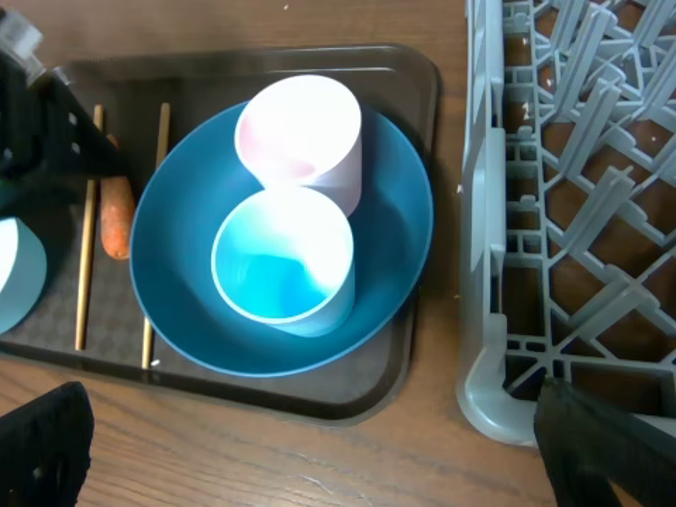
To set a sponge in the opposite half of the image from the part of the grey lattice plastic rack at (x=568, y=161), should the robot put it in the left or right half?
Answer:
left
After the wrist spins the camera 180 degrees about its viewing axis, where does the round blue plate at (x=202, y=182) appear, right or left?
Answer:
right
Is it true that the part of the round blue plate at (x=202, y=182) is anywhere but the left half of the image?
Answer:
no
